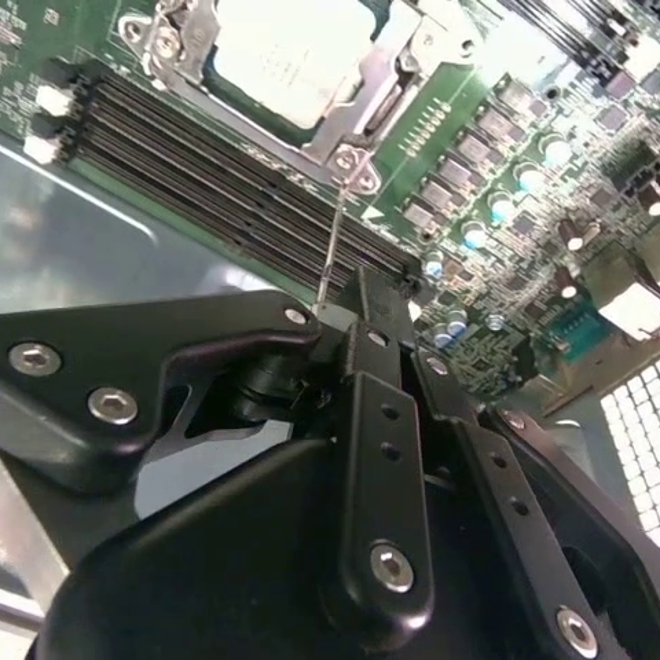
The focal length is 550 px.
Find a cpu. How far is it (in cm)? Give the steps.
Pixel: (282, 55)
Opposite edges: (213, 64), (358, 64)
Size in pixels = 358 - 213 = 145 px
Actual size ≈ 4.7 cm
Distance = focal length * actual size / size in pixels = 550 * 4.7 / 145 = 17.8 cm
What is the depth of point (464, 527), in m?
0.086
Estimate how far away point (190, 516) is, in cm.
6.7
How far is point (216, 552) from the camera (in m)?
0.064
